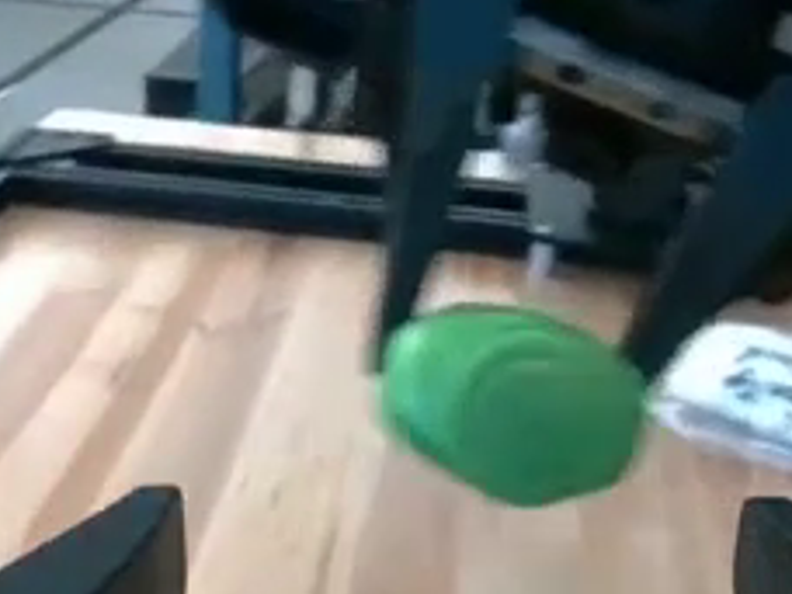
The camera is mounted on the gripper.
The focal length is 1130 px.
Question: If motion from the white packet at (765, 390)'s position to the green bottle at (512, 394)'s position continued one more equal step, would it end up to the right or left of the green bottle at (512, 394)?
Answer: left

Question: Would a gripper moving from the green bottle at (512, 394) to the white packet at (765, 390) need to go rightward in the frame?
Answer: yes

